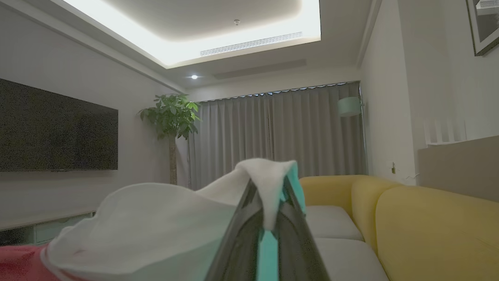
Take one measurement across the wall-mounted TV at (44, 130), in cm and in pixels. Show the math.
True span ≈ 70.3 cm
Edges: (44, 90), (44, 170)
Span in pixels = 170 - 90 = 80 px
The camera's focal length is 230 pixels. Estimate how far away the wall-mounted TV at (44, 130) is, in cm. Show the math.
Distance = focal length * true span / span in pixels = 230 * 70.3 / 80 = 202.1 cm
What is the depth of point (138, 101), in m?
3.069
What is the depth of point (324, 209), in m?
2.335
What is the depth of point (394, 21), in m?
1.705
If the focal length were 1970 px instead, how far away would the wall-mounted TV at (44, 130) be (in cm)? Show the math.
Distance = focal length * true span / span in pixels = 1970 * 70.3 / 80 = 1731.1 cm
